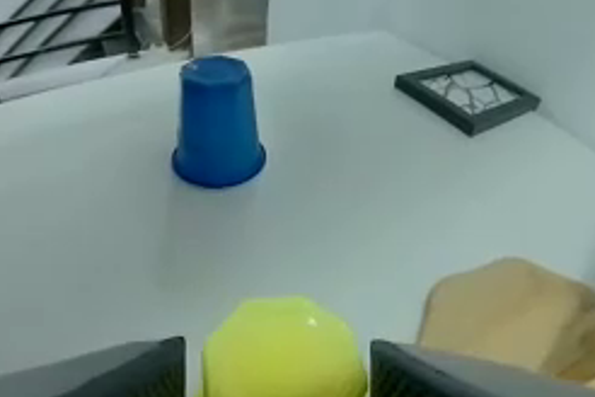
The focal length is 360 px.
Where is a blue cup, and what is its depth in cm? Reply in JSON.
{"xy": [218, 153], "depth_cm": 25.2}
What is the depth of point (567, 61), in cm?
34.2
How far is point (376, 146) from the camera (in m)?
0.313
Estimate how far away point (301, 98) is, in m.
0.372
